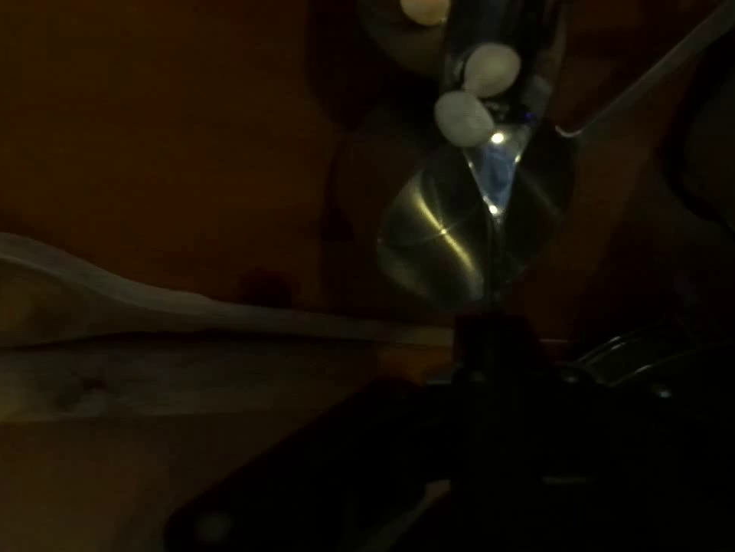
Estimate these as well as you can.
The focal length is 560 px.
distance the metal cup at pixel x=409, y=268 to the metal spoon at pixel x=498, y=172 (millimetres) = 96
greater camera distance (the metal spoon at pixel x=498, y=172, the spot at x=197, y=455) = spot at x=197, y=455
closest to lens, the spot at x=117, y=44 or the metal cup at pixel x=409, y=268 = spot at x=117, y=44
